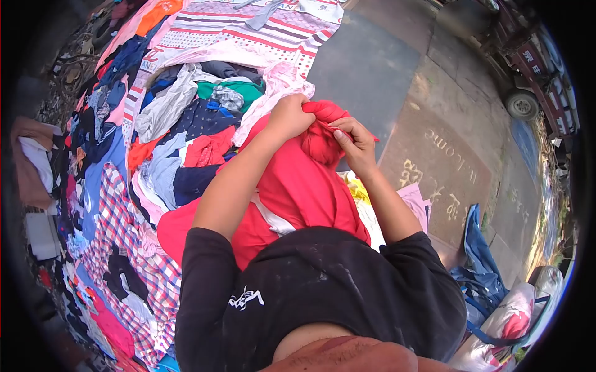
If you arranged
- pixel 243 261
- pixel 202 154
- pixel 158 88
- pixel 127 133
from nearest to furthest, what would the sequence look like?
pixel 243 261 < pixel 202 154 < pixel 158 88 < pixel 127 133

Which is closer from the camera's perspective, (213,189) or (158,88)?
(213,189)

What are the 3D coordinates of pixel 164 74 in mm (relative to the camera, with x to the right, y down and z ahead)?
(-686, -539, 721)

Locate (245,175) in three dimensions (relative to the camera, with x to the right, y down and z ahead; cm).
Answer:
(-8.5, -0.2, 32.5)

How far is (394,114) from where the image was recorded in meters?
0.913

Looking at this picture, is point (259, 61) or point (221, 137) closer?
point (221, 137)

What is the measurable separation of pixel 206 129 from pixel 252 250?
1.612 ft

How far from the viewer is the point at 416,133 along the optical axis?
2.973 ft

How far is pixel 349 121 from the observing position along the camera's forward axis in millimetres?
358

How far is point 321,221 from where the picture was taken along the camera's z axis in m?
0.459

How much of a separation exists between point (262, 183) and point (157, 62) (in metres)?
1.341

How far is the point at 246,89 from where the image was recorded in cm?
74.4

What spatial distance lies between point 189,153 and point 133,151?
0.469m

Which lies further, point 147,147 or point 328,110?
point 147,147

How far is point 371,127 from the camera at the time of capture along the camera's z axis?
2.981ft

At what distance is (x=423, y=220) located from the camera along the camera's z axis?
2.790ft

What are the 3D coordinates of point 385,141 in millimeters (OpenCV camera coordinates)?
(490, -189, 925)

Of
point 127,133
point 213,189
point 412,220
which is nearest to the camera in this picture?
point 213,189

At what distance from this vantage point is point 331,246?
0.319 metres

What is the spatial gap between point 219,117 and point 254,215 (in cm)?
40.3

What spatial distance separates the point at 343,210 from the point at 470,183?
1125 mm

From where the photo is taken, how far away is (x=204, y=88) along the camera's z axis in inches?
28.78

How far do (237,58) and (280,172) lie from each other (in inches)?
28.72
